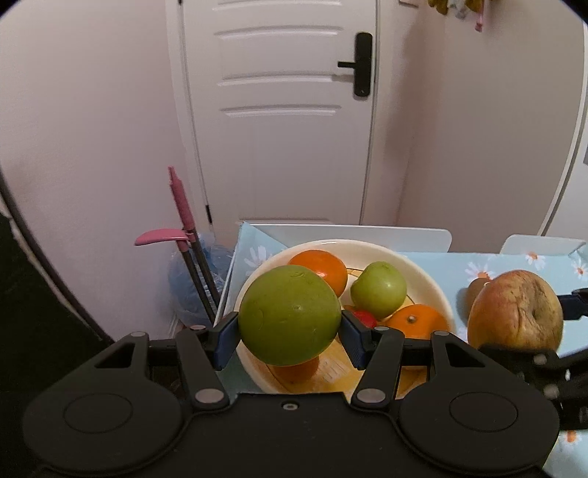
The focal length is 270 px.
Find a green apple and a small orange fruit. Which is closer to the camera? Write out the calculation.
Green apple: at (289, 311), depth ≈ 12.3 cm
Small orange fruit: at (327, 266), depth ≈ 24.8 cm
Compare the depths: 12.3 < 24.8
Closer: green apple
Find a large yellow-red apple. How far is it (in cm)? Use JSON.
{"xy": [517, 309], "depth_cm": 11.0}
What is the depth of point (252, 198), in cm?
127.7
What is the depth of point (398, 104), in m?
0.94
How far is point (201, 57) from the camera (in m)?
0.84
